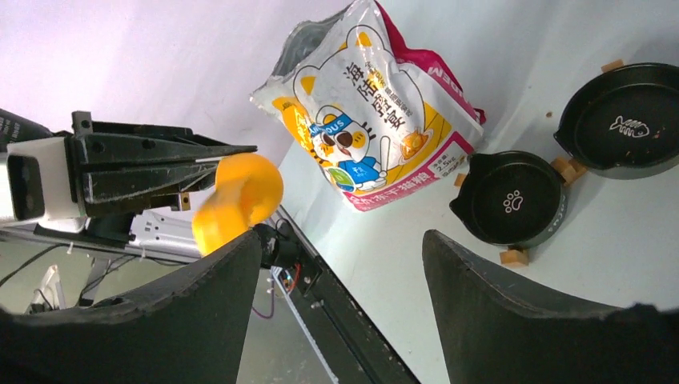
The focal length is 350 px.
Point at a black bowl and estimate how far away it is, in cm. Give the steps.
Pixel: (508, 206)
Edge pixels: (464, 179), (561, 220)
Span in the image = sqrt((561 - 464)**2 + (220 - 179)**2) = 105 px
Real span ~ 13.2 cm
Distance from the camera = focal length * real span / span in the image = 350 * 13.2 / 105 = 44.0 cm
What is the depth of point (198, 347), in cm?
8.6
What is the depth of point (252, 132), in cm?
93.5
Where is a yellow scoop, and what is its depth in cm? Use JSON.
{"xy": [243, 202], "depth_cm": 25.9}
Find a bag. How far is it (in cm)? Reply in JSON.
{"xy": [363, 98], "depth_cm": 45.9}
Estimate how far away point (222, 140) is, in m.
0.902
